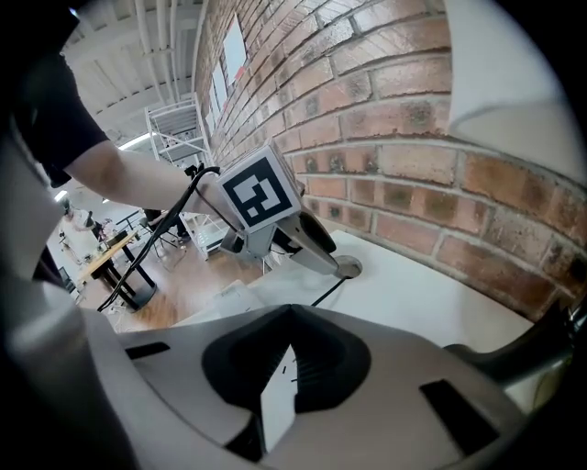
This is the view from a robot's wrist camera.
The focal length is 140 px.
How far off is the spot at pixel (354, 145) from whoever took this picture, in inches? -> About 8.3 inches
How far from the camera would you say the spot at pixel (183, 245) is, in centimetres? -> About 215.9 centimetres
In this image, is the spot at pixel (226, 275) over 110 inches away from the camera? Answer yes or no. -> No
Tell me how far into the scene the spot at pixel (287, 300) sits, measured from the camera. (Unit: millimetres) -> About 193 millimetres
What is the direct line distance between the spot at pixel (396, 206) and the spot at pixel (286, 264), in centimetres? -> About 22.3 centimetres
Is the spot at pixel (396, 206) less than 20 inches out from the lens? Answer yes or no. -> Yes
